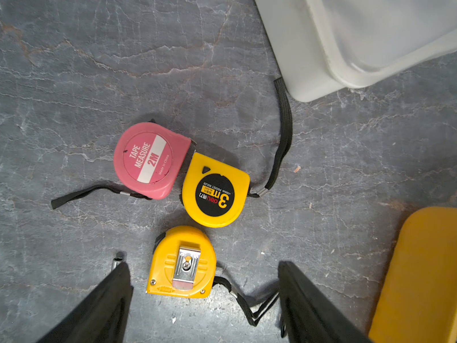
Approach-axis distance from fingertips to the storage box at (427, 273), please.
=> Around 5.2 cm
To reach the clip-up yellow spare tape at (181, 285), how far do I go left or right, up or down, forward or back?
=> 1.8 cm left, 7.2 cm down, 4.2 cm forward
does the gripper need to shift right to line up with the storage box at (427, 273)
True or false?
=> True
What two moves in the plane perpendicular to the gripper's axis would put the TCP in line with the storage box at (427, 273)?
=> 20.5 cm right, 7.2 cm down
